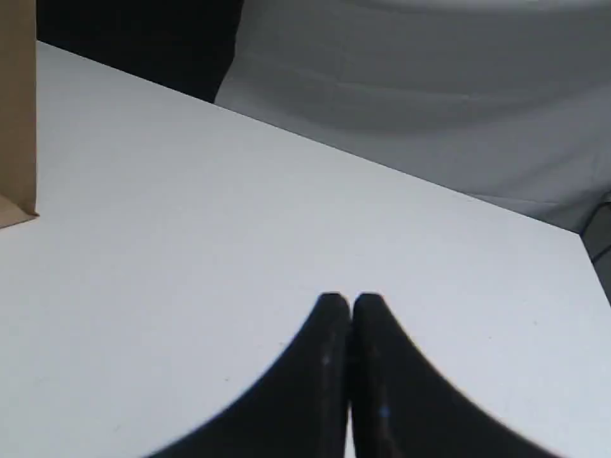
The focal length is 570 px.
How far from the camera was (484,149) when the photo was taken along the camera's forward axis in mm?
876

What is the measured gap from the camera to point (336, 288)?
1.502ft

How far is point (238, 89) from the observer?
0.824 meters

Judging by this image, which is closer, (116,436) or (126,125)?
(116,436)

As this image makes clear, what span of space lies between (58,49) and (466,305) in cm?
54.0

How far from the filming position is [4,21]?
0.336 meters

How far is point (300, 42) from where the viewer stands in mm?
774

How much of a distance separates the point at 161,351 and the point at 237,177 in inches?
9.76

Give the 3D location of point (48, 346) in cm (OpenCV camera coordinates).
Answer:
(-14.2, 6.5, 33.0)

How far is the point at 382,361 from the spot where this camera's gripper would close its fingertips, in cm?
3.5

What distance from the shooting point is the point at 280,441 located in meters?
0.064

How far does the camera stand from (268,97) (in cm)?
82.6

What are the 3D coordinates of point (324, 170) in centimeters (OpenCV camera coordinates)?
(2.2, -6.7, 64.7)

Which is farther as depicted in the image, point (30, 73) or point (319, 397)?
point (30, 73)

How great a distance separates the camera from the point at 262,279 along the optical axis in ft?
1.443

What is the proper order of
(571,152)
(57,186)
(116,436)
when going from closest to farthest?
(116,436), (57,186), (571,152)

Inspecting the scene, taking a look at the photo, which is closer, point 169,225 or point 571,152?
point 169,225

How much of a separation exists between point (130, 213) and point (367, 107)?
18.08 inches

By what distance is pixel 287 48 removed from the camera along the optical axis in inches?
30.76

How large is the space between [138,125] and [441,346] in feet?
1.226

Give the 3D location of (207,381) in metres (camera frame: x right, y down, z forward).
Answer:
(-0.058, 0.090, 0.344)

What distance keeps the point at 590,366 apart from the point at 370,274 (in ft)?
0.618

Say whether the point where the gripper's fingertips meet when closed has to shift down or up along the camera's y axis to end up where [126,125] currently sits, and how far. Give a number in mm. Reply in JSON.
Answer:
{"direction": "up", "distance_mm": 127}

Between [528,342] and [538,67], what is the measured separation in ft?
1.624

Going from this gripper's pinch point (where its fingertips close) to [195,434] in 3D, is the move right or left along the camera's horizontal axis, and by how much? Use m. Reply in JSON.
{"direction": "left", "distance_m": 0.023}

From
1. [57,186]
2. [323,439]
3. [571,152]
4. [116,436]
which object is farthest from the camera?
[571,152]

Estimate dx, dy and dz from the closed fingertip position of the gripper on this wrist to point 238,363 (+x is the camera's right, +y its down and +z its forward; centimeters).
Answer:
(-5.2, 6.0, 24.2)
